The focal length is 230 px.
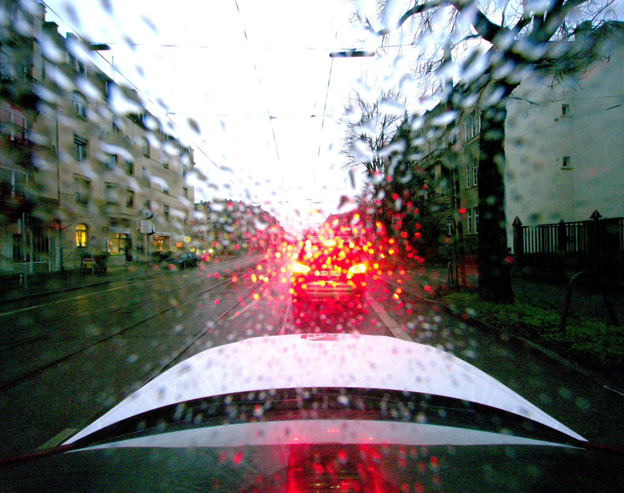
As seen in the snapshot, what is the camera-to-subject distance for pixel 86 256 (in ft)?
52.1

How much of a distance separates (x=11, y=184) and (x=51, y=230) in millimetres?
3400

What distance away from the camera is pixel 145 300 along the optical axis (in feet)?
23.5

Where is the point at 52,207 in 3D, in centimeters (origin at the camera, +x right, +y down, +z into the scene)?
(-1850, -261, 1635)

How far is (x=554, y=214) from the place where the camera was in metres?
17.3

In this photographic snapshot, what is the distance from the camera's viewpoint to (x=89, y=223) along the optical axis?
757 inches

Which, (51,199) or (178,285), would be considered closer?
(178,285)

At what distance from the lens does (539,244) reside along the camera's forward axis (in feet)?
28.0

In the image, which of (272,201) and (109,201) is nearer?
(109,201)

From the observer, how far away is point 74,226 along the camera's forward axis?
18.0m

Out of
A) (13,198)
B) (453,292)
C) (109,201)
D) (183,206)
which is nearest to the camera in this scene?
(453,292)

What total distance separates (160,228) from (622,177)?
1624 inches

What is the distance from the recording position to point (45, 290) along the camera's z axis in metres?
9.97

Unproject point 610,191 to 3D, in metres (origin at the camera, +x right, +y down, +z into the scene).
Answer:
(19.46, -3.50, 15.42)

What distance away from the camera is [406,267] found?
14.9m

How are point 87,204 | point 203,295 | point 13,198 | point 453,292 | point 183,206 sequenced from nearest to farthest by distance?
1. point 453,292
2. point 203,295
3. point 13,198
4. point 87,204
5. point 183,206

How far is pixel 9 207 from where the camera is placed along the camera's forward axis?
13300mm

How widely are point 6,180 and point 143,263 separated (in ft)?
39.1

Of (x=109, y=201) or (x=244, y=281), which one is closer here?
(x=244, y=281)

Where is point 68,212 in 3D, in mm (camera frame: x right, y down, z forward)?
(-18506, -2378, 17445)

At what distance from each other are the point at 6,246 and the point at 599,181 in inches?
1496

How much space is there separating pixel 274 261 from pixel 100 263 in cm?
3164

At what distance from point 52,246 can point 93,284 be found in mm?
9154
